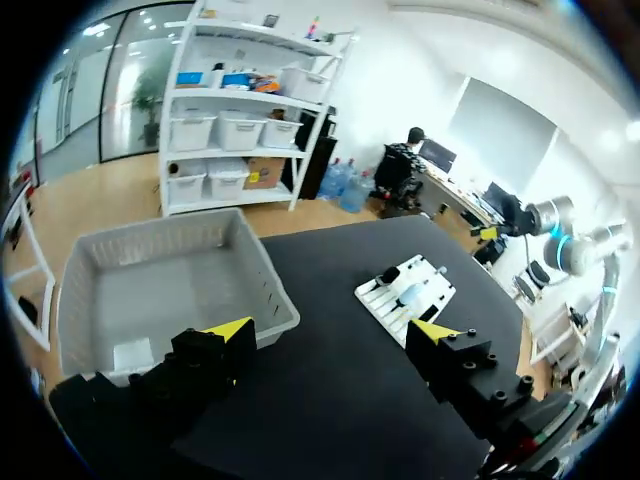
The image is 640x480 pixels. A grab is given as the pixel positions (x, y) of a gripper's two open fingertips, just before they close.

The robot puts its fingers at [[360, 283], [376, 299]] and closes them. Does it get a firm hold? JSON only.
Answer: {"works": false, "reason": "slips"}

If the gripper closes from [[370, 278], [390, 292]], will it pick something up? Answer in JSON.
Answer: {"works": true}

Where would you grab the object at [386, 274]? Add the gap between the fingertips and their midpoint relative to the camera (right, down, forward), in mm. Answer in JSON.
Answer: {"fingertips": [[374, 275], [389, 291]], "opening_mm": 48, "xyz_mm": [110, 84, 433]}

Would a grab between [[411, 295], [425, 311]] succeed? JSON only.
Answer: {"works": false, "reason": "finger_hits_object"}

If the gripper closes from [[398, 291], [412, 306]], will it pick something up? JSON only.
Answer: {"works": true}

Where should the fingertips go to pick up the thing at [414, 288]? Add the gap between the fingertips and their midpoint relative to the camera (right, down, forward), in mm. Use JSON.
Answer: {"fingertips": [[399, 290], [413, 306]], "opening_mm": 45, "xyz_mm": [150, 106, 386]}

